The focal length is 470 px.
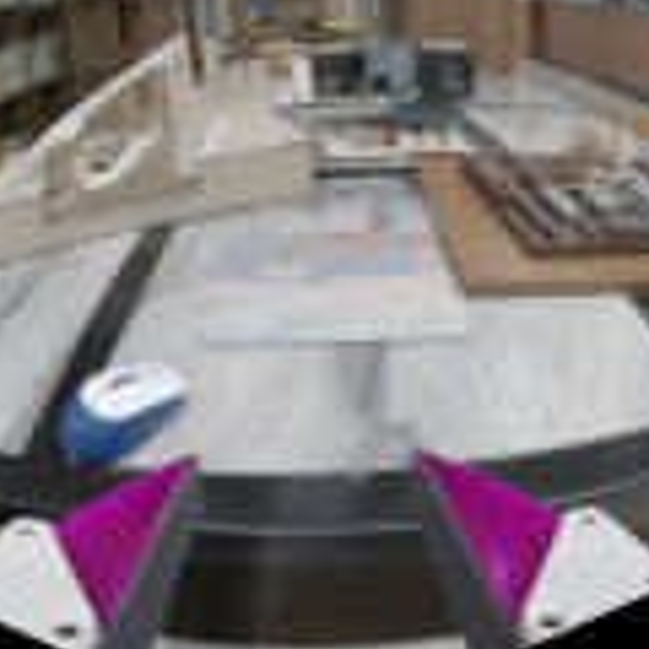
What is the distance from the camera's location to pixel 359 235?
582mm

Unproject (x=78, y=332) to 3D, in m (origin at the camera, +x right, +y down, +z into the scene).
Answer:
(-0.250, 0.013, 0.439)

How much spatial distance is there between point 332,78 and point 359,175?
0.259 metres

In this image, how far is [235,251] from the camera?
56.1cm

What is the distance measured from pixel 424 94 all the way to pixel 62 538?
0.863 m

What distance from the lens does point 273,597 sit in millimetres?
605

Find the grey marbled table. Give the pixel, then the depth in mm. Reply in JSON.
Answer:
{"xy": [332, 397], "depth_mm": 368}

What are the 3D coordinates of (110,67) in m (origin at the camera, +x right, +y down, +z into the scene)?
(-1.535, -1.832, 2.800)

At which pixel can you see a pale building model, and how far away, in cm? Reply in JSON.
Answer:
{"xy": [164, 159], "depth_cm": 58.7}

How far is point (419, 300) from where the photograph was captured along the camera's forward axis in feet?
1.532

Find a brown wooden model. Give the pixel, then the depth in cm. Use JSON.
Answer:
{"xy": [581, 202], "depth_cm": 54.6}

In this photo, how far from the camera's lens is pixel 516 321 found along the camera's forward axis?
431 millimetres

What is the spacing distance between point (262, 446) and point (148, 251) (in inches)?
13.80

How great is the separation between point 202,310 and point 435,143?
1.936 feet

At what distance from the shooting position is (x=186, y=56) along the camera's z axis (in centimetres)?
58.3

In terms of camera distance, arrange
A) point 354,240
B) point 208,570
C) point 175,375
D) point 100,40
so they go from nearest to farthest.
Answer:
point 175,375 < point 354,240 < point 208,570 < point 100,40

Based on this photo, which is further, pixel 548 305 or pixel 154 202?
pixel 154 202

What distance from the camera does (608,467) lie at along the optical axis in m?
0.288

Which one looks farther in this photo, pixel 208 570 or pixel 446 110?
pixel 446 110

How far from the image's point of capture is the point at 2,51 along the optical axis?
65.17 inches
